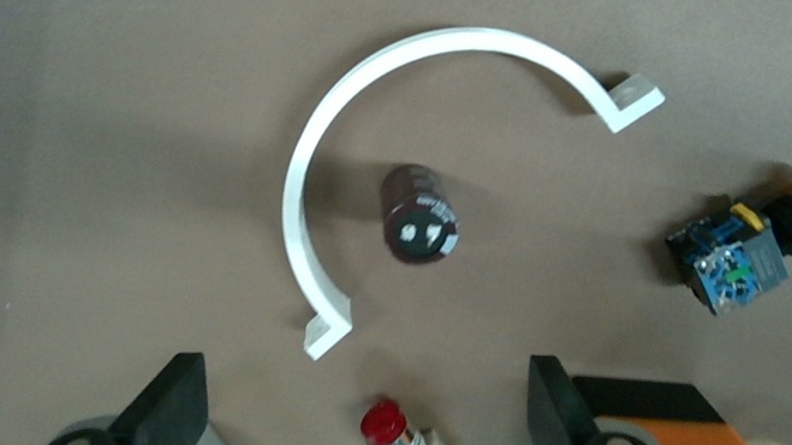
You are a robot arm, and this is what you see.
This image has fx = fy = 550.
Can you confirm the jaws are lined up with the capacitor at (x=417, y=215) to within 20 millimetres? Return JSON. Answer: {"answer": false}
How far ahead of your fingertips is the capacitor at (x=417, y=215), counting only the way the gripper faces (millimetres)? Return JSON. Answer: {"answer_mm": 55}
